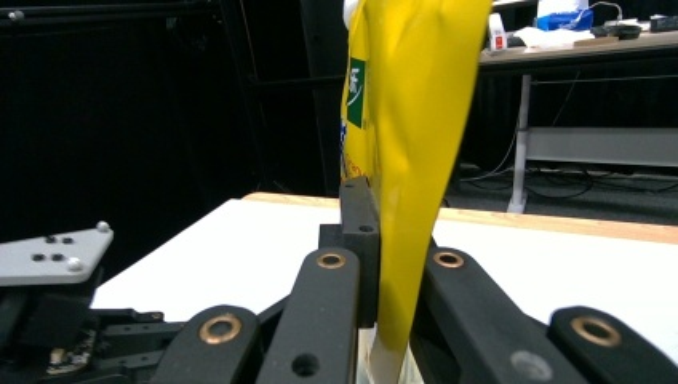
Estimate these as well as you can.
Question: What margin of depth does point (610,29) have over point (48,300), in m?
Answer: 0.91

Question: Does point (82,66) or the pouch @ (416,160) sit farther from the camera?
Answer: point (82,66)

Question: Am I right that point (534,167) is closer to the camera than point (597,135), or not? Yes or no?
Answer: No.

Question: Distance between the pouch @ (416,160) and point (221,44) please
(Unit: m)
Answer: 1.50

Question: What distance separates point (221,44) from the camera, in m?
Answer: 1.37

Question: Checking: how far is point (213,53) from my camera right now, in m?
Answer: 1.35

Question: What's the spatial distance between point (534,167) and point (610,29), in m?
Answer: 0.95

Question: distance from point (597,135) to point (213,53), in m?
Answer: 1.56

